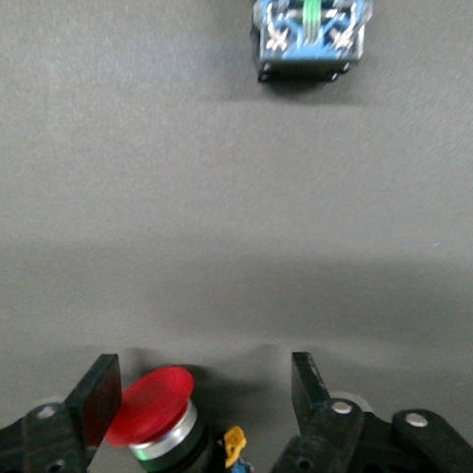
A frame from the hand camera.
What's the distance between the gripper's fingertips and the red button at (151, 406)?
2.9 centimetres

